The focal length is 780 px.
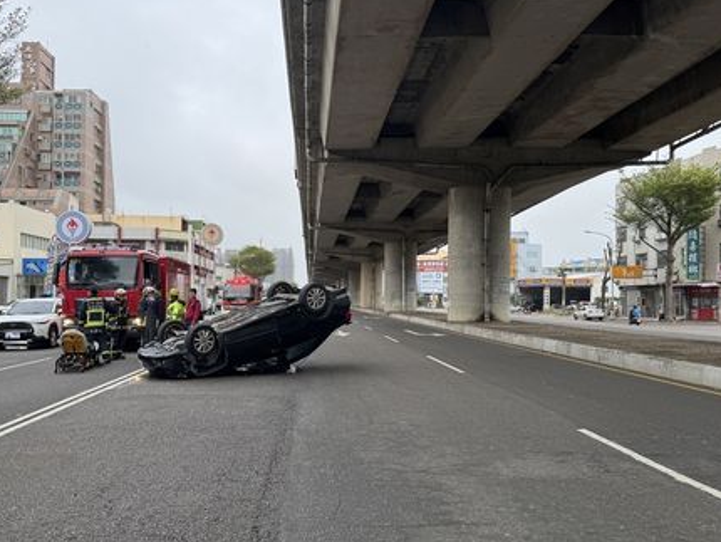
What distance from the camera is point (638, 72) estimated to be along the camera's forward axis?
2072 centimetres

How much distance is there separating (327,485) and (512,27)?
1362cm

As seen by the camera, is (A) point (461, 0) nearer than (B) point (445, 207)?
Yes

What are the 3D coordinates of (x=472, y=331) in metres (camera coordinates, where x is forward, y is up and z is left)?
(30.20, -2.32, -4.25)

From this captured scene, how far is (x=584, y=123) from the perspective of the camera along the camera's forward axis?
26.8 metres

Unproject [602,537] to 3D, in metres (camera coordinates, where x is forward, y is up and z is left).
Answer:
(4.96, -1.66, -1.51)

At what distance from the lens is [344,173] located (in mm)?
34737

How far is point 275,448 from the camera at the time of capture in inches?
295

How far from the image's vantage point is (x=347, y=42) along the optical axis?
58.4 ft

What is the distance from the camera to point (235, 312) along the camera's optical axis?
14588mm

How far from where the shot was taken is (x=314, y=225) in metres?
63.3

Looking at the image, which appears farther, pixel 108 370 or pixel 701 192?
pixel 701 192

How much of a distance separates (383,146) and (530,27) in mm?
14651

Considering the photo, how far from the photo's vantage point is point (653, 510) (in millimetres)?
5621

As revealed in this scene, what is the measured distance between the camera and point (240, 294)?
39960 mm

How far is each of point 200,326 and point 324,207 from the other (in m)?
36.5

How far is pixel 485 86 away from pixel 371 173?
39.3 ft

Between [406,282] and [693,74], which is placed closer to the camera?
[693,74]

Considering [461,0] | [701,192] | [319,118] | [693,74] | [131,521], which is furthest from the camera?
[701,192]

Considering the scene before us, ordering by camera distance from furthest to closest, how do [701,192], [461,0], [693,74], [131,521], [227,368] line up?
[701,192]
[693,74]
[461,0]
[227,368]
[131,521]

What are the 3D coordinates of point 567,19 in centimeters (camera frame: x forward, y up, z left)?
(1670, 527, -432)

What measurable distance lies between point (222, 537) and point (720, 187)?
61.8 m

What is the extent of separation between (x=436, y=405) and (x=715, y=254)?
59.2 m
